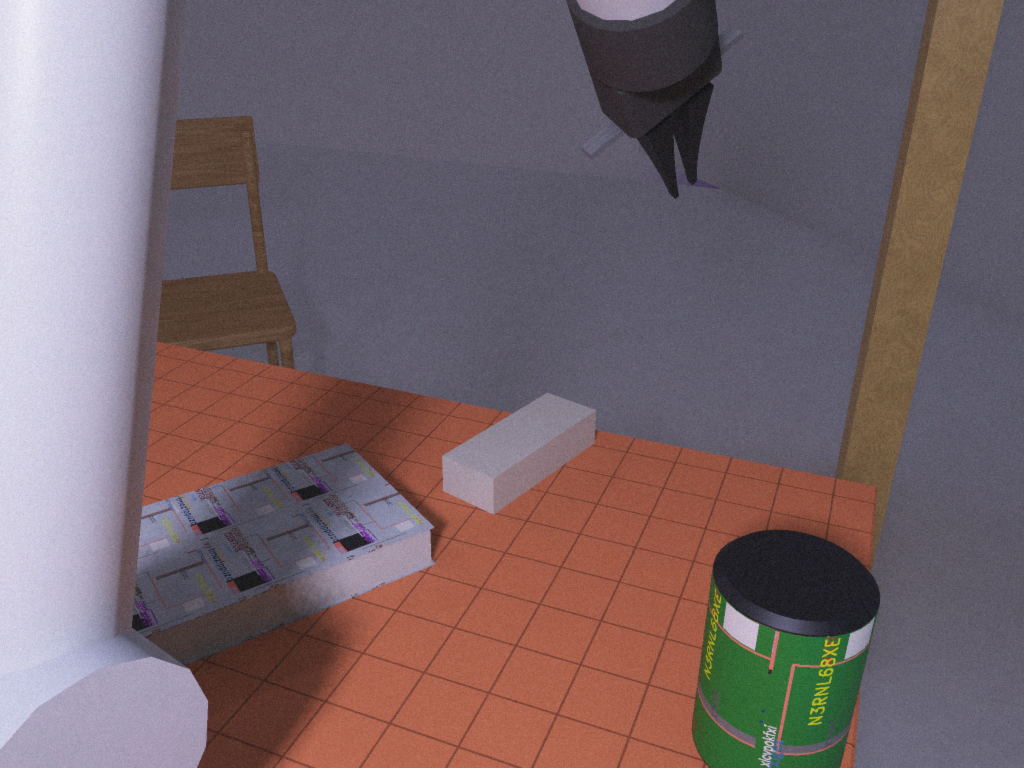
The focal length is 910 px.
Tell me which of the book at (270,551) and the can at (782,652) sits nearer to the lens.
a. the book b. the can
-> b.
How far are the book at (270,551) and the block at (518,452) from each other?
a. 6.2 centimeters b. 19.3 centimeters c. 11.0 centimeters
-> b.
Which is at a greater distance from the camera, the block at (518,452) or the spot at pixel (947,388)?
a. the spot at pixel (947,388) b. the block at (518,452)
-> a.
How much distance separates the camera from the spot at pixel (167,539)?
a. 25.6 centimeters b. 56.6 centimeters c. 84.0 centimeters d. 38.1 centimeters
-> b.
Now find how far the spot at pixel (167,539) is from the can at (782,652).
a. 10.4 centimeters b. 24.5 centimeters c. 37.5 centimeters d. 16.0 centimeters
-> c.
